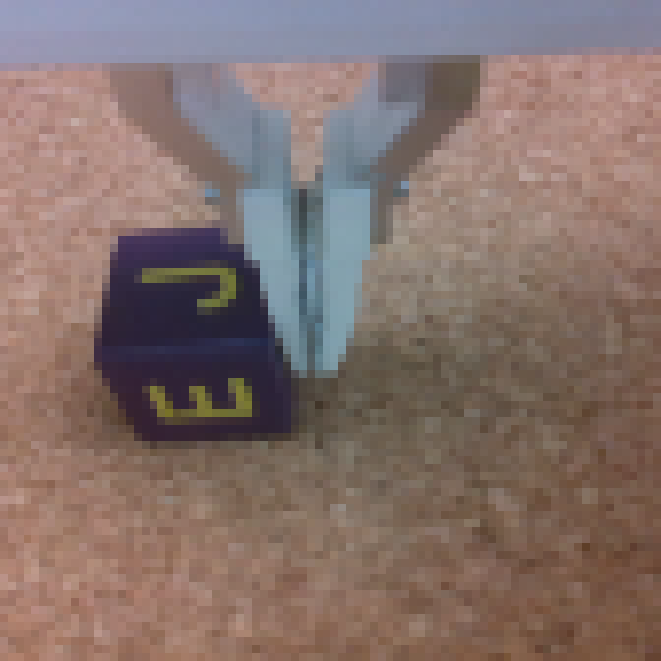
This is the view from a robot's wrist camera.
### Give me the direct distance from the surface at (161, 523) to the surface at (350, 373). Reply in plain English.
Measured point to point, the surface at (161, 523) and the surface at (350, 373) are 5.5 cm apart.

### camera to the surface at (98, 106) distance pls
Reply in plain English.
The camera is separated from the surface at (98, 106) by 26.5 cm.

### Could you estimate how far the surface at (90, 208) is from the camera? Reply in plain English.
The camera is separated from the surface at (90, 208) by 23.8 cm.

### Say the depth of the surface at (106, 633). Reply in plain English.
The photo places the surface at (106, 633) at a depth of 16.6 cm.

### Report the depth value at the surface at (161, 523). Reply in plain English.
Judging by eye, the surface at (161, 523) is 17.9 cm from the camera.

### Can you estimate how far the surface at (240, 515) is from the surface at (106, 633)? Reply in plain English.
Measured in 3D, the distance from the surface at (106, 633) to the surface at (240, 515) is 3.5 cm.

